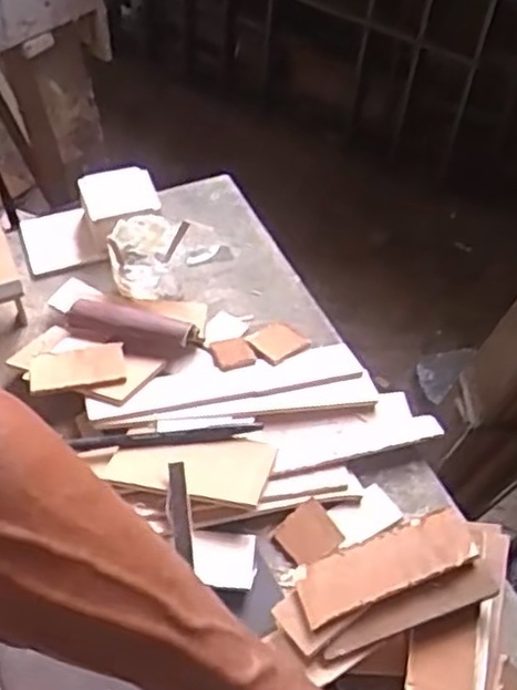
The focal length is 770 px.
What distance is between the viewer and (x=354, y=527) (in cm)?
54.1

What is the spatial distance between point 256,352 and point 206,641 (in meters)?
0.338

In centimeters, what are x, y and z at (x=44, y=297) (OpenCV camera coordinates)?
(-18.8, -4.2, 67.3)

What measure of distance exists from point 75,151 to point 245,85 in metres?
0.915

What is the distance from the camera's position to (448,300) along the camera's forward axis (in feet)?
4.671

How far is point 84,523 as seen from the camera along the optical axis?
0.904 ft

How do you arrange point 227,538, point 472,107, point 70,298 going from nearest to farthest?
point 227,538, point 70,298, point 472,107

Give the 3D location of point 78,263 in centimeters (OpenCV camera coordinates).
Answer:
(-16.6, -7.5, 70.7)

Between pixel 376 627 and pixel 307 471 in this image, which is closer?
pixel 376 627

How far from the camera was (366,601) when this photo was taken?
17.95 inches

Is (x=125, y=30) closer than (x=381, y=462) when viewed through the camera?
No

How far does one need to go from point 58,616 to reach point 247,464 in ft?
0.904

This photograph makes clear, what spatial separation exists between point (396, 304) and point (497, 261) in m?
0.219

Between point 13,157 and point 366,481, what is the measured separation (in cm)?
136.1

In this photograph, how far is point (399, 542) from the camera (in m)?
0.480

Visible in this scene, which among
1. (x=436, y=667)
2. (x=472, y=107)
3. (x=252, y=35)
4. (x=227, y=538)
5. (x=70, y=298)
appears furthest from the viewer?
(x=252, y=35)

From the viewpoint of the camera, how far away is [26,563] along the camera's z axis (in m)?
0.263

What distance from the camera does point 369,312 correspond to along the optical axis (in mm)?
1579

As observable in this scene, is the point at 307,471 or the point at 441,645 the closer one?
the point at 441,645

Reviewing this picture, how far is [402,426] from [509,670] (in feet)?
0.613

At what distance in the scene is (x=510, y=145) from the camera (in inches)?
65.69

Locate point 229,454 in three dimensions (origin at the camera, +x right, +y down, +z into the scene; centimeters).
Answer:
(-2.1, 7.8, 54.5)

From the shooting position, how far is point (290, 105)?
76.35 inches
